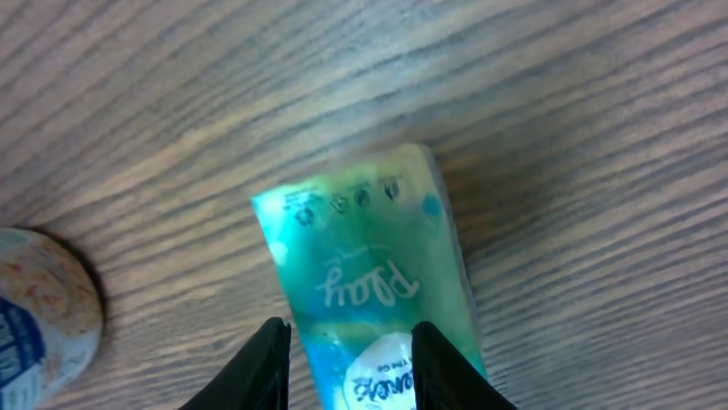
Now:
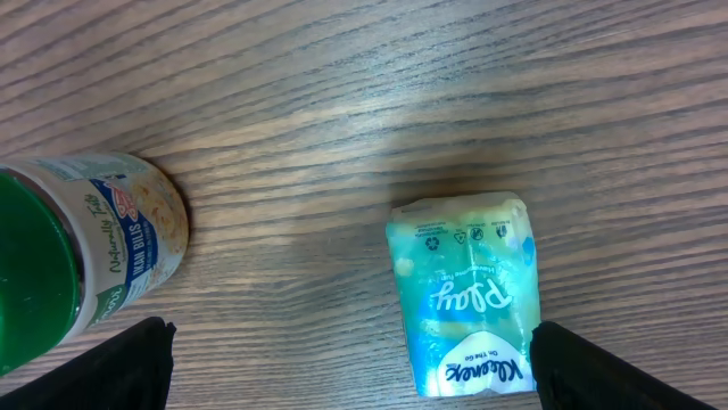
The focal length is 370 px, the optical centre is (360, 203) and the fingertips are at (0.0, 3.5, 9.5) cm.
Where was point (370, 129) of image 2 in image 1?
[274, 133]
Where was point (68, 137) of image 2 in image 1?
out of view
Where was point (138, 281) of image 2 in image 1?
[17, 386]
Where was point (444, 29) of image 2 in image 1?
out of view
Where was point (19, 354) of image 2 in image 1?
out of view
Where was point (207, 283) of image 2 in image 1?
[138, 359]
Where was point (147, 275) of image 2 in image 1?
[32, 373]
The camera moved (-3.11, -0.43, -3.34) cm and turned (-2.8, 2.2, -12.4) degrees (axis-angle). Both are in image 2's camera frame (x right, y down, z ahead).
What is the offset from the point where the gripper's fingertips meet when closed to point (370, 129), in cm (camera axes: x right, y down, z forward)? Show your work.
In image 1: (274, 133)
Lens distortion: small
Corrected for the turn = (274, 133) rotated by (2.8, -2.2, 12.4) degrees = (277, 95)
Shift in x = 277 − 370 = -93 px
Pixels from centre = 277 − 360 = -83 px
Depth = (focal length × move right − pixels from centre × move ahead) / shift = (370 × (-3.11) − (-83) × (-3.34)) / (-93) = (-1150.7 − 277.22) / (-93) = -1427.92 / (-93) = 15.4 cm
Right of the camera = (x − centre x) × depth / focal length = (370 − 360) × 15.4 / 370 = 0.4 cm
Down from the camera = (y − centre y) × depth / focal length = (129 − 203) × 15.4 / 370 = -3.1 cm
From the fingertips = (right, down, depth) − fingertips = (0.4, -3.1, 15.4) − (0.0, 3.5, 9.5) = (0.4, -6.6, 5.9) cm
Would the fingertips close on that exact spot? no
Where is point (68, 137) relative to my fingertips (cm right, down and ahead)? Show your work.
In image 1: out of view, so can't triangulate
Estimated depth ≈ 17.5 cm
Right of the camera ≈ -14.0 cm
Down from the camera ≈ -3.2 cm
From the fingertips = (right, down, depth) − fingertips = (-14.0, -3.2, 17.5) − (0.0, 3.5, 9.5) = (-14.0, -6.7, 8.0) cm
Would the fingertips close on that exact spot? no
